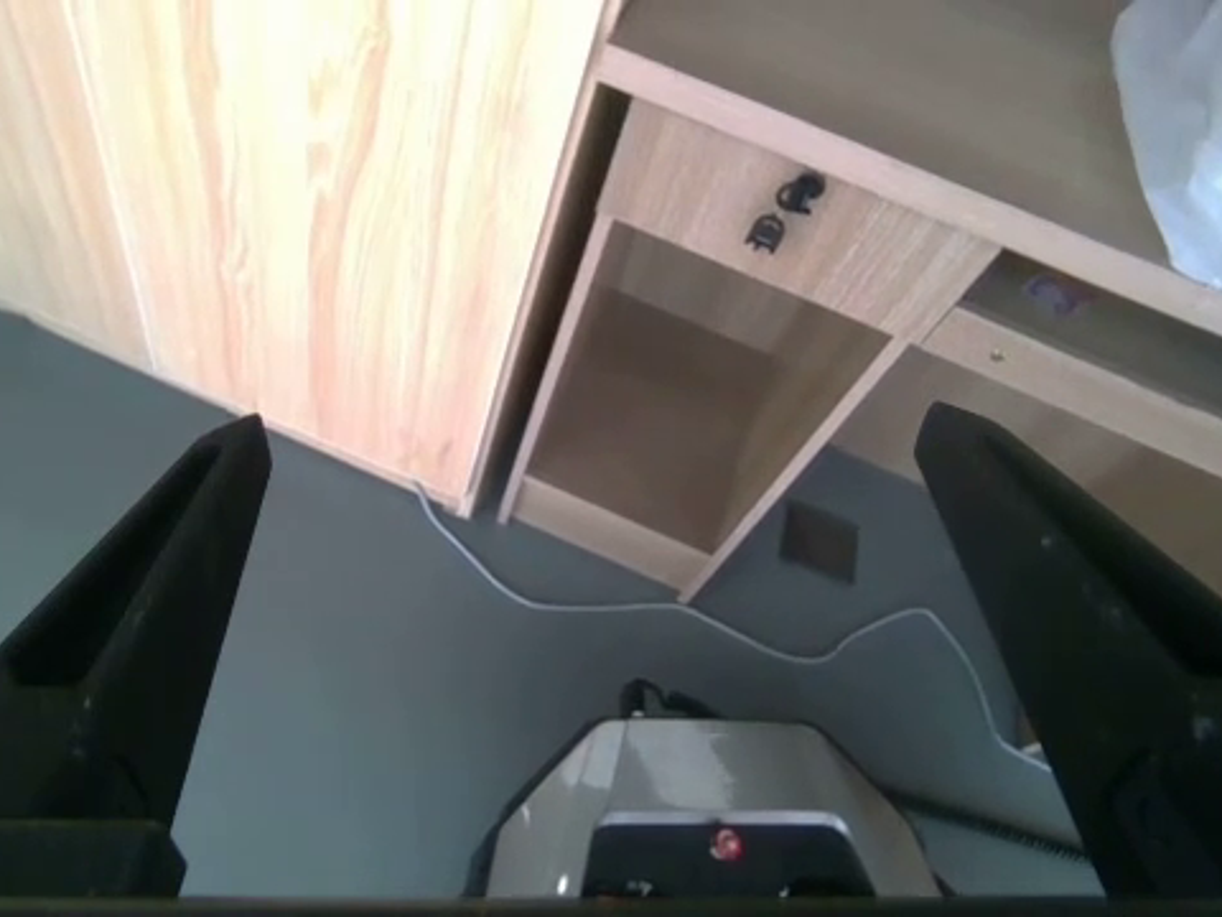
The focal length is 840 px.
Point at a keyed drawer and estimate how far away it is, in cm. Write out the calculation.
Pixel: (757, 212)
Edges: (614, 152), (958, 294)
Size in pixels = √((958 - 614)² + (294 - 152)²) = 372 px
Physical size ≈ 29.4 cm
Depth = focal length × physical size / size in pixels = 840 × 29.4 / 372 = 66.4 cm
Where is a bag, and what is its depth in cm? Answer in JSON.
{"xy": [1220, 59], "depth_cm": 56.6}
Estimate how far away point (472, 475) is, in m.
1.041
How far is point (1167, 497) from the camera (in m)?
1.054
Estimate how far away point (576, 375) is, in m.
1.169
